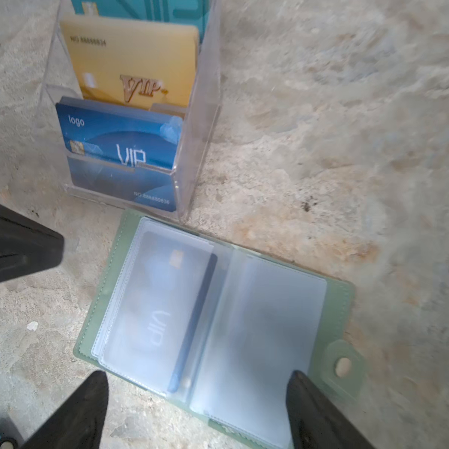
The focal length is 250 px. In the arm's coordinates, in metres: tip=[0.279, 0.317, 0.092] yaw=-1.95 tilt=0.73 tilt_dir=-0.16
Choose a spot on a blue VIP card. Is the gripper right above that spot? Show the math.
Blue VIP card: at (131, 137)
Going straight down, the gripper lands at: (209, 355)
Offset right in the picture ≈ -0.042 m
Offset up in the picture ≈ 0.123 m
Picture right, in the arm's axes = (cos(yaw), sin(yaw)) = (cos(-1.95), sin(-1.95)) = (-0.370, -0.929)
Picture up, in the arm's axes = (-sin(yaw), cos(yaw)) = (0.929, -0.370)
Move = offset right * picture right + offset up * picture up = -0.042 * (-0.370, -0.929) + 0.123 * (0.929, -0.370) = (0.130, -0.006) m
Goal = tip + move = (0.279, 0.317) + (0.130, -0.006) = (0.409, 0.311) m
Length of the move = sqrt(0.130^2 + (-0.006)^2) = 0.130 m
Lined up (within 0.02 m)? 0.130 >= 0.02, so no
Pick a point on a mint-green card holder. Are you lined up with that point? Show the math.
Mint-green card holder: at (206, 320)
Going straight down, the gripper lands at: (209, 355)
Offset right in the picture ≈ -0.001 m
Offset up in the picture ≈ 0.020 m
Picture right, in the arm's axes = (cos(yaw), sin(yaw)) = (cos(-1.95), sin(-1.95)) = (-0.370, -0.929)
Picture up, in the arm's axes = (-sin(yaw), cos(yaw)) = (0.929, -0.370)
Move = offset right * picture right + offset up * picture up = -0.001 * (-0.370, -0.929) + 0.020 * (0.929, -0.370) = (0.019, -0.006) m
Goal = tip + move = (0.279, 0.317) + (0.019, -0.006) = (0.298, 0.311) m
Length of the move = sqrt(0.019^2 + (-0.006)^2) = 0.01992 m
Lined up (within 0.02 m)? 0.01992 < 0.02, so yes
